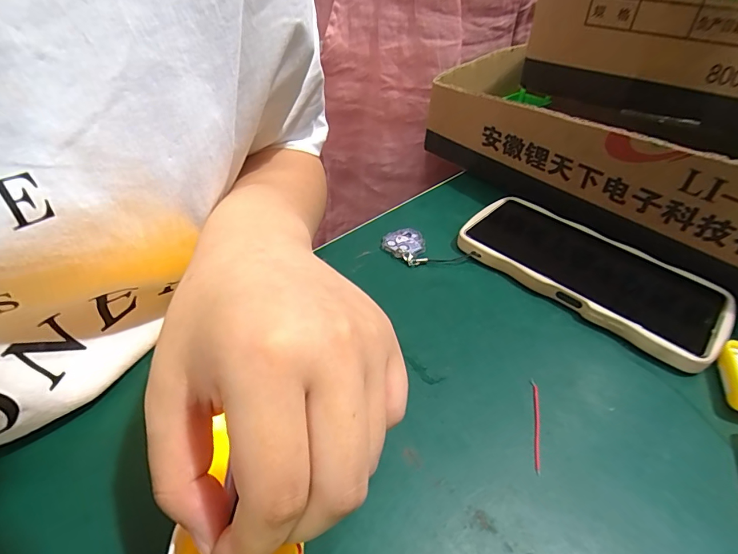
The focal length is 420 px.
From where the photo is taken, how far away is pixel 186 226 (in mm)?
196

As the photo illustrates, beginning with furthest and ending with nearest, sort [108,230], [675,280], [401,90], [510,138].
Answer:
[401,90] → [510,138] → [675,280] → [108,230]

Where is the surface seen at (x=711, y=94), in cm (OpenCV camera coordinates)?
(21.7, -11.5, 25.9)

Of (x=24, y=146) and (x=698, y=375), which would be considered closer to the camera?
(x=24, y=146)

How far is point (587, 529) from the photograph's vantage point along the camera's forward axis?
17.4 centimetres

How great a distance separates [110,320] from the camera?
0.709ft

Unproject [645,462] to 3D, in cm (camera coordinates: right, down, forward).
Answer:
(13.2, 8.8, 19.6)

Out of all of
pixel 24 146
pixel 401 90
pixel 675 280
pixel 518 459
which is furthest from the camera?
pixel 401 90

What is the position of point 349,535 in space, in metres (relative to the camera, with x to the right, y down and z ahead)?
(-0.008, 0.104, 0.168)

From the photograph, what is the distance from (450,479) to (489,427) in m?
0.03

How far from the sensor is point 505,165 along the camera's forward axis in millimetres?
354

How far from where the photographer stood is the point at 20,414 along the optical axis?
6.84 inches

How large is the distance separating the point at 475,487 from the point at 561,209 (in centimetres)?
22.8

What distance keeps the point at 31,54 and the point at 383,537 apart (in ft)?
0.71

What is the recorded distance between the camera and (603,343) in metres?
0.25

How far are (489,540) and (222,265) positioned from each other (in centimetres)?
15.1

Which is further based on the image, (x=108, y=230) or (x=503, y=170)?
(x=503, y=170)

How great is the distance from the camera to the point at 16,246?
0.15m

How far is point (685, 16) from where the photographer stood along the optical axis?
24.8 cm

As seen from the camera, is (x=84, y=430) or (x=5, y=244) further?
(x=84, y=430)

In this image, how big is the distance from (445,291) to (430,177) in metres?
0.23

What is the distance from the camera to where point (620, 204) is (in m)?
0.30

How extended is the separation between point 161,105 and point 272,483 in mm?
147
